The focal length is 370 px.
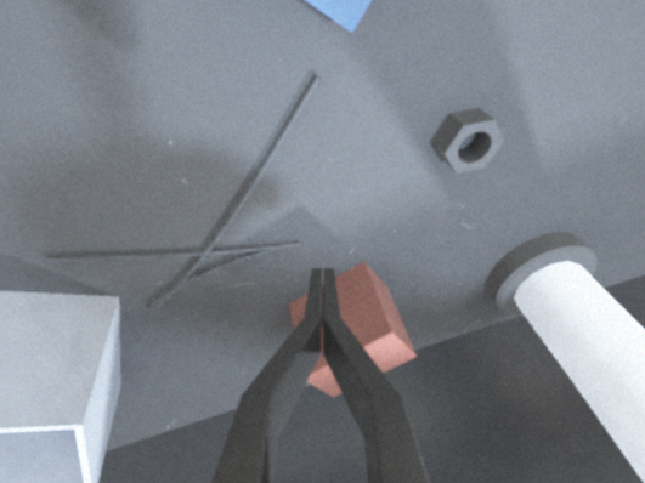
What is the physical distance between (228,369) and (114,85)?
0.881 feet

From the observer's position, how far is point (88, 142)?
188 millimetres

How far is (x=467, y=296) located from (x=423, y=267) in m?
0.072

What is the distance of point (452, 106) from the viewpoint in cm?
21.4

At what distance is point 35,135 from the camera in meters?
0.181

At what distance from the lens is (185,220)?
23.2 centimetres

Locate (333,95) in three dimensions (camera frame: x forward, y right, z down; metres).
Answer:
(0.196, 0.006, -0.079)

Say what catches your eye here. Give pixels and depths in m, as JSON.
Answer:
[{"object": "block", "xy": [365, 322], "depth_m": 0.258}, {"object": "nut", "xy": [476, 147], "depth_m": 0.229}, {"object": "bin", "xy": [18, 388], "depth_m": 0.205}]

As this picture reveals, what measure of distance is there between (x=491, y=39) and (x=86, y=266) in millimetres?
278

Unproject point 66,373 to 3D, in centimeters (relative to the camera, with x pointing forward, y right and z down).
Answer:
(21.8, -14.9, 7.7)

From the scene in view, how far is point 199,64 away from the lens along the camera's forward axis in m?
0.174

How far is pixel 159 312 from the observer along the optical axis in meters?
0.285

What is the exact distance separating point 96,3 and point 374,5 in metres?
0.122

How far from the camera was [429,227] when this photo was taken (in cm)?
27.9

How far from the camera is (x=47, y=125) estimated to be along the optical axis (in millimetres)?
179
